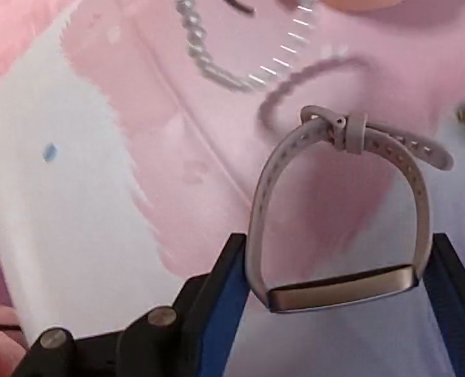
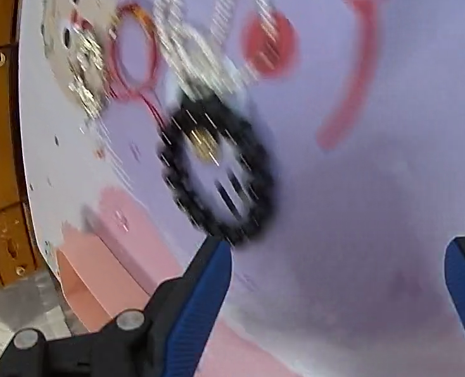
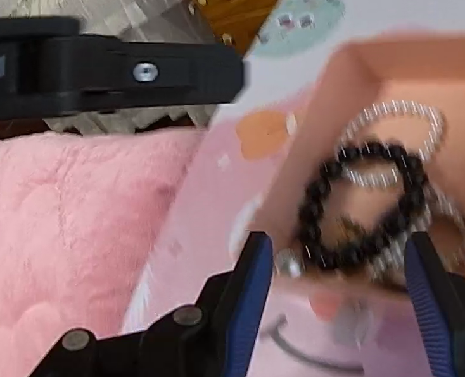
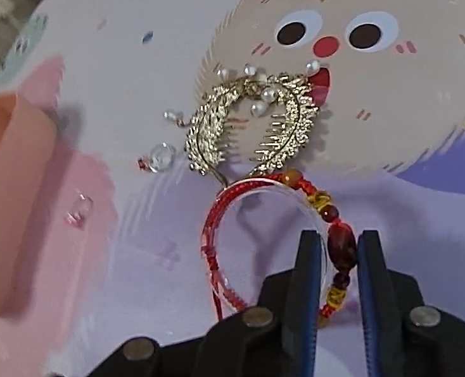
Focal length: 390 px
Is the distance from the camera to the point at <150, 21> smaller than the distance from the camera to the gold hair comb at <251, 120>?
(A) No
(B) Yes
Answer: (A)
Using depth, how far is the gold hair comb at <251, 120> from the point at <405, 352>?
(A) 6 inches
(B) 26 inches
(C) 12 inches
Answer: (A)
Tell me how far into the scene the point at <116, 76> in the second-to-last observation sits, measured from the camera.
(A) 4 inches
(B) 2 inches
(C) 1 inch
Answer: (A)
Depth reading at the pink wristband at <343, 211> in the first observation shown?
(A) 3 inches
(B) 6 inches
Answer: (B)
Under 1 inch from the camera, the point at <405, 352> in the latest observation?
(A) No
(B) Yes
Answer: (A)
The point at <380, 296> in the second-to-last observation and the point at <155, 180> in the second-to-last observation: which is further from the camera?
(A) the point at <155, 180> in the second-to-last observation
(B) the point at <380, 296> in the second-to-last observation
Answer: (A)
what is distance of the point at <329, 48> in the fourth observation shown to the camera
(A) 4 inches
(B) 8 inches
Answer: (B)
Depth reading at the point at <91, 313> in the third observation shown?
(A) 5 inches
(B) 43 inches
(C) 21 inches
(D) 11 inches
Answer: (C)
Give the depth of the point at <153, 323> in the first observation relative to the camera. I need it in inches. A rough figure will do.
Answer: 3 inches
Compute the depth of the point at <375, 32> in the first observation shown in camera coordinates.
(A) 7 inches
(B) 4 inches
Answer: (A)
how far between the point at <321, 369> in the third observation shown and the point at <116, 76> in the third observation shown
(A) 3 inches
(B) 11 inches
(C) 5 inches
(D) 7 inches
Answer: (D)
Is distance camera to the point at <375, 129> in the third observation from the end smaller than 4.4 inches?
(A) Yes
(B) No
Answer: (B)
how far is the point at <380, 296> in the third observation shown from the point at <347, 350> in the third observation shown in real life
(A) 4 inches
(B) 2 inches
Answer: (B)
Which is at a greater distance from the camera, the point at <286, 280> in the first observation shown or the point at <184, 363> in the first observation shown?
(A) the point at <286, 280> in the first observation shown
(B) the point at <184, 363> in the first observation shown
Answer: (A)
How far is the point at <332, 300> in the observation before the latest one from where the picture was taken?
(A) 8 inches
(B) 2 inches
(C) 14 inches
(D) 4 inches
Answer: (A)
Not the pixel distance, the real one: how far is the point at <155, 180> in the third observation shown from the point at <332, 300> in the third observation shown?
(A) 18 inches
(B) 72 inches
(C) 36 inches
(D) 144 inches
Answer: (A)
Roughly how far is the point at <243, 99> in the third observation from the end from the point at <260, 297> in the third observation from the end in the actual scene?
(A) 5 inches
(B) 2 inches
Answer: (A)
